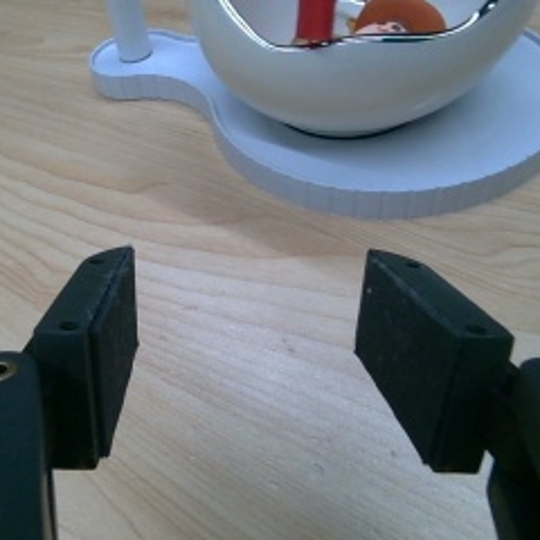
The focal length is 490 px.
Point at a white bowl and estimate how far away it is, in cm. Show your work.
Pixel: (354, 86)
Endpoints: (212, 68), (489, 68)
Apparent size = 489 - 212 = 277 px
Physical size ≈ 10.3 cm
Depth = focal length × physical size / apparent size = 490 × 10.3 / 277 = 18.2 cm
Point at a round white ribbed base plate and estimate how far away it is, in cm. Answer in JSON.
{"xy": [442, 163], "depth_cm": 19.8}
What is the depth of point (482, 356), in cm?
7.2
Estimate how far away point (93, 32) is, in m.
0.358
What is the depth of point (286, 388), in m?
0.163
